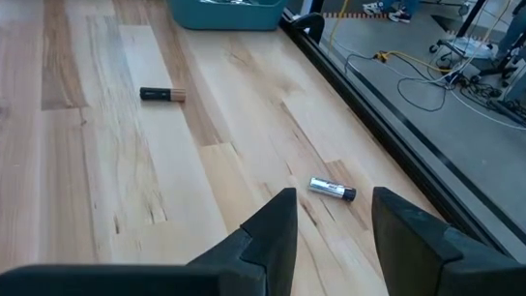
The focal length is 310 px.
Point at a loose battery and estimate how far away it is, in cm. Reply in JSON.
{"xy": [333, 190], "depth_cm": 32.7}
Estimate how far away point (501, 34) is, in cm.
313.9
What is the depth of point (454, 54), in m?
2.914
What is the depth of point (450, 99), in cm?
244.5
